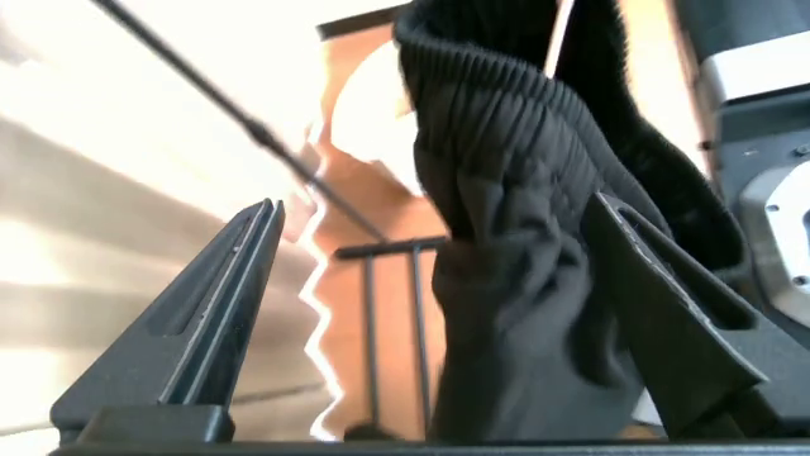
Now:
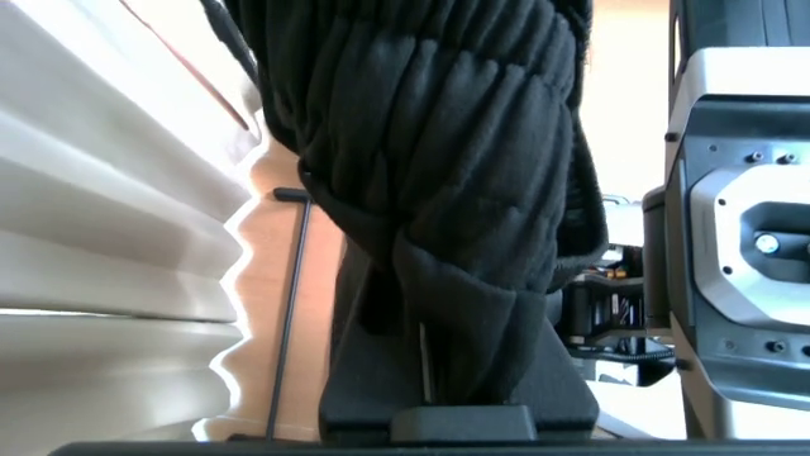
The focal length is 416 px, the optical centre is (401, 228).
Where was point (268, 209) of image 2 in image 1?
[335, 270]
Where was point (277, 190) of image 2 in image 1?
[339, 251]
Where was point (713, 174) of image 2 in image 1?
[757, 179]
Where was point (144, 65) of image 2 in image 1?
[205, 174]
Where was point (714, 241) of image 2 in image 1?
[776, 250]
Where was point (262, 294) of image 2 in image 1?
[344, 351]
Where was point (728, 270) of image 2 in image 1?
[800, 280]
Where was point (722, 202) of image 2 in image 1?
[774, 207]
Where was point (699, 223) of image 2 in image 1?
[756, 233]
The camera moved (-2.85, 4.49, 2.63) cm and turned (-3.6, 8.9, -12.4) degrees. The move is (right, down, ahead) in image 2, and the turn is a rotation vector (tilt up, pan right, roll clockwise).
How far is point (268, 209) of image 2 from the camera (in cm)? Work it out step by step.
Match in image 1: (335, 270)
Lens distortion: small
Without the rotation = (335, 270) rotated by (3.6, -8.9, 12.4) degrees = (262, 222)
Disparity in y = 222 − 209 = 13 px
Pixels from centre = 222 − 228 = -6 px
Depth = (focal length × move down − pixels from centre × move ahead) ÷ disparity = (416 × 4.49 − (-6) × 2.63) ÷ 13 = (1867.84 − (-15.78)) ÷ 13 = 1883.62 ÷ 13 = 144.9 cm
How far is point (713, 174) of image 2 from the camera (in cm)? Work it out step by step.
Match in image 1: (757, 179)
Lens distortion: small
Without the rotation = (757, 179) rotated by (3.6, -8.9, 12.4) degrees = (663, 222)
Disparity in x = 663 − 713 = -50 px
Pixels from centre = 663 − 401 = 262 px
Depth = (focal length × move right − pixels from centre × move ahead) ÷ disparity = (416 × (-2.85) − 262 × 2.63) ÷ (-50) = (-1185.6 − 689.06) ÷ (-50) = -1874.66 ÷ (-50) = 37.5 cm
